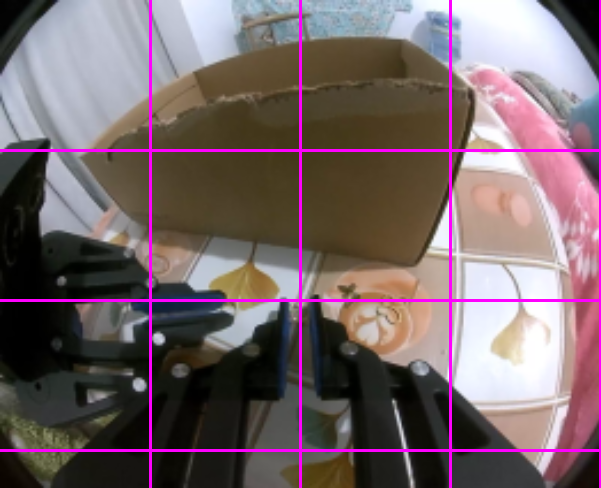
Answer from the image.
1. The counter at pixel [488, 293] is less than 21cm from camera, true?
Yes
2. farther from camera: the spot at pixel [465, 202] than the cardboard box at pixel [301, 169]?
Yes
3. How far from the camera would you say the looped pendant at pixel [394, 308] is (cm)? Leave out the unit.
12.6
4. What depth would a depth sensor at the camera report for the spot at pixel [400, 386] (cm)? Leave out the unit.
6.4
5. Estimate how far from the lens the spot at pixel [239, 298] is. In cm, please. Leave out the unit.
15.1
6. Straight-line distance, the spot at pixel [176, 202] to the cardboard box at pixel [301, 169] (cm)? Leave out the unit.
11.0
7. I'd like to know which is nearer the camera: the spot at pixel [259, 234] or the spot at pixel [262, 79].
spot at pixel [259, 234]
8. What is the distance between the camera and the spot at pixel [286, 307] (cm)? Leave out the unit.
11.2
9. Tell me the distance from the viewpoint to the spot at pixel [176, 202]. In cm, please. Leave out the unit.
15.7
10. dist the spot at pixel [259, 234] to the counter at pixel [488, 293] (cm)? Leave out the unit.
16.5
